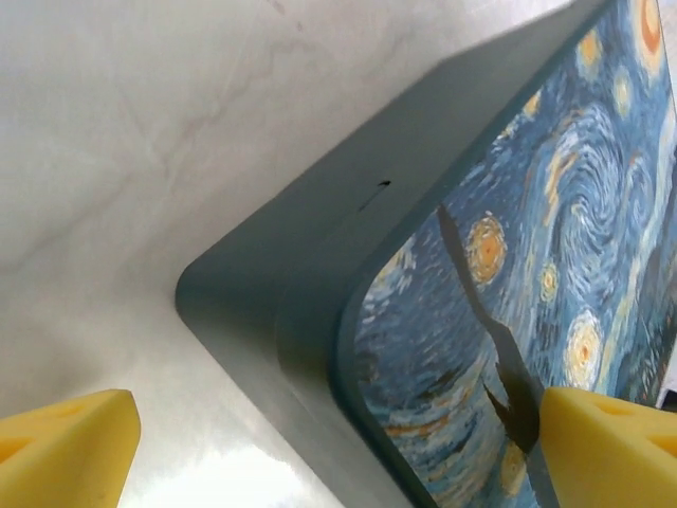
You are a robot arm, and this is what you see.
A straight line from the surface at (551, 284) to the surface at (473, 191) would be 0.037 m long.
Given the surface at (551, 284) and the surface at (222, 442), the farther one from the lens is the surface at (222, 442).
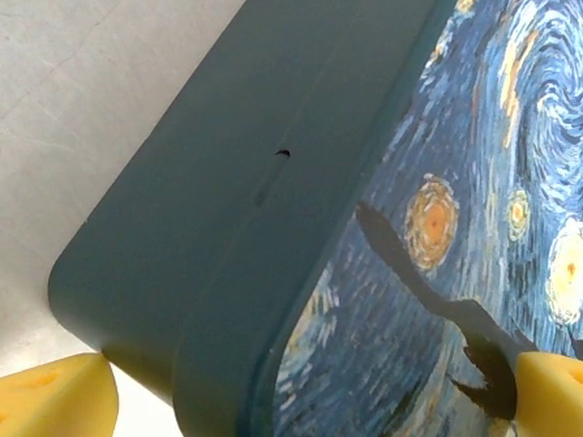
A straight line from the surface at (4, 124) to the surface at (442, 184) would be 0.085 m long.
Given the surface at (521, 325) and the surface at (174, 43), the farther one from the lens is the surface at (174, 43).
